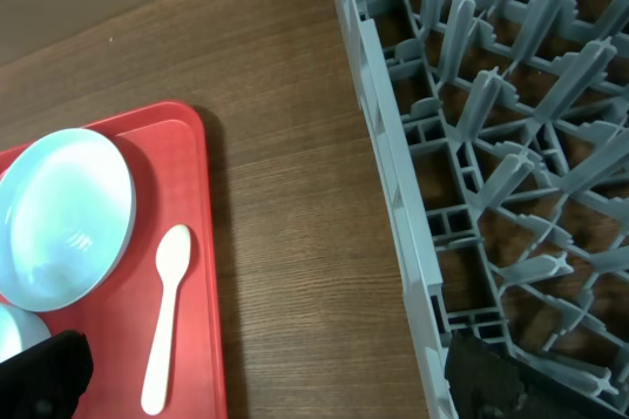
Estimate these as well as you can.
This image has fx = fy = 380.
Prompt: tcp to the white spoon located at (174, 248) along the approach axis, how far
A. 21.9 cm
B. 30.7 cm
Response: A. 21.9 cm

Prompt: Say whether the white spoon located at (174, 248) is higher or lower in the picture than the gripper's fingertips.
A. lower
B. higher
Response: B. higher

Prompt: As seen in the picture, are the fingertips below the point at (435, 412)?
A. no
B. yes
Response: A. no

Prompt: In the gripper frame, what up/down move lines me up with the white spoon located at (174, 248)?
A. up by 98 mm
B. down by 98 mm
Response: B. down by 98 mm

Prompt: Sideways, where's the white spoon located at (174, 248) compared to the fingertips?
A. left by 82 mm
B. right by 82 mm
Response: A. left by 82 mm

